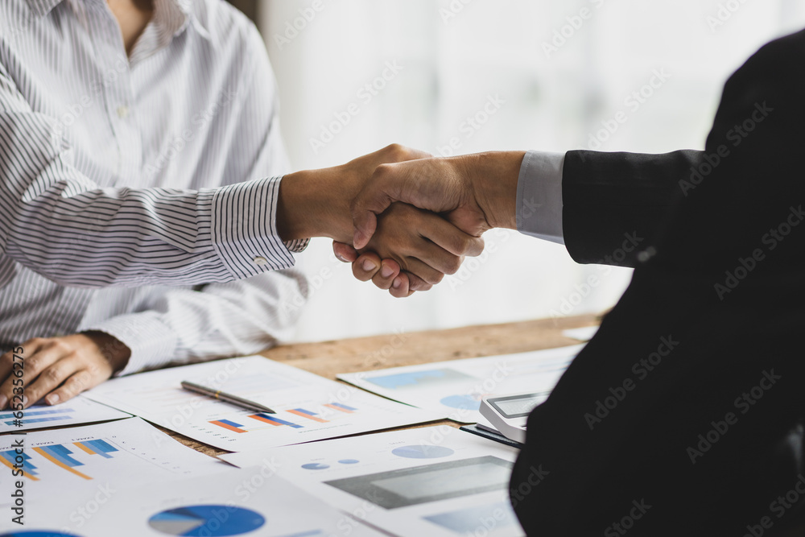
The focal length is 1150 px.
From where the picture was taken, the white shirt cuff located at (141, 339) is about 1.25 m away.
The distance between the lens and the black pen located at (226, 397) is 1.13 m.
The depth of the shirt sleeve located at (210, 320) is 1.36 m.
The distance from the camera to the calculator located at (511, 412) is 1.04 m.
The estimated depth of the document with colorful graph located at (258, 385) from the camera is 1.19 m.
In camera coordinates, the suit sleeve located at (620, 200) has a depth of 1.13 m.
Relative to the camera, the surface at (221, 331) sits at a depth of 1.35 m.
